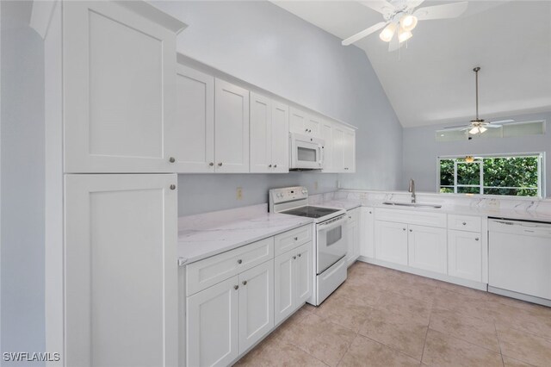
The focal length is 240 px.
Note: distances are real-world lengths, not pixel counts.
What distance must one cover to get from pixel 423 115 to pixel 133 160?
7637 millimetres

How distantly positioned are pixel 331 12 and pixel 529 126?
19.8 feet

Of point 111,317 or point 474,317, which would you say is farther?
point 474,317

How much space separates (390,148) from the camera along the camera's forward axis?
6.47m

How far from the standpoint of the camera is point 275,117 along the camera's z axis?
7.46ft

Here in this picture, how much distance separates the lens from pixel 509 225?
252 cm

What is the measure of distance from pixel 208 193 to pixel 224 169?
40cm

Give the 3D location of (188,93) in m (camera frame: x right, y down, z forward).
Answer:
(-0.57, -0.59, 1.54)

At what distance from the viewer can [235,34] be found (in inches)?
91.4

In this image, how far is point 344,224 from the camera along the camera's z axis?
111 inches

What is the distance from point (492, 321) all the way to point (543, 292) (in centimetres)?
76

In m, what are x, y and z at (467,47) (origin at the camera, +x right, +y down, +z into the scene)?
(3.49, -2.47, 4.32)

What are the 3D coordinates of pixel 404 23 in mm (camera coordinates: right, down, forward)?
(1176, -1459, 2168)

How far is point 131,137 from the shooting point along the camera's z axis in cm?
104

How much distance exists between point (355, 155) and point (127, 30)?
4.12 metres

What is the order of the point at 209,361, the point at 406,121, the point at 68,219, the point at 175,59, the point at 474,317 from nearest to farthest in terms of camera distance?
1. the point at 68,219
2. the point at 175,59
3. the point at 209,361
4. the point at 474,317
5. the point at 406,121

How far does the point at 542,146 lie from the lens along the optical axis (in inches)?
220

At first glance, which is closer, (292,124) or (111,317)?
(111,317)

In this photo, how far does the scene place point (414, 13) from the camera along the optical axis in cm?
217

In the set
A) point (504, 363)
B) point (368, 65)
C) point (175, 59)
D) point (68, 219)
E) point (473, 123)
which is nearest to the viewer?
point (68, 219)

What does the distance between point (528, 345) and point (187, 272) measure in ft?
8.69

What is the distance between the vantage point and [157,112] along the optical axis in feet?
3.67
